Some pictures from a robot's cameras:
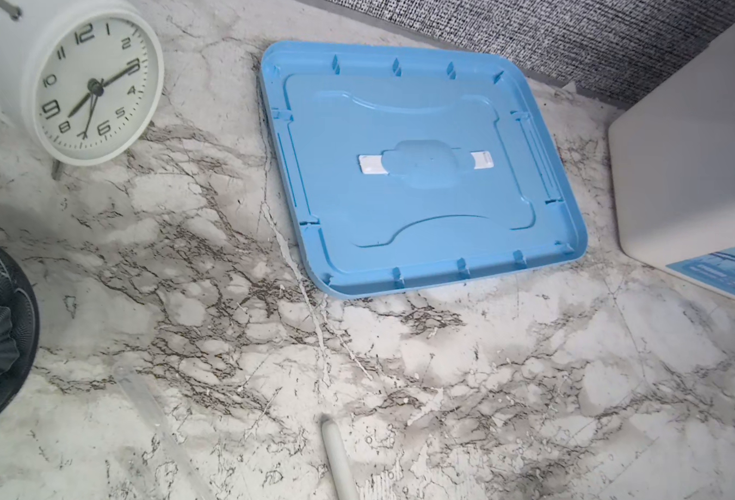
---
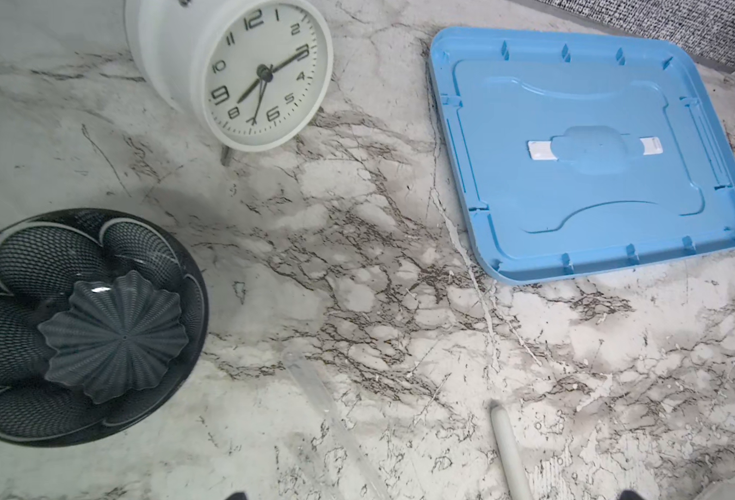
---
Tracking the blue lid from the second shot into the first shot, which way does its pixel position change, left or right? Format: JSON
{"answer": "left"}
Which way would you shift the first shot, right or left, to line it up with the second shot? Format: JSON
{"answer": "right"}
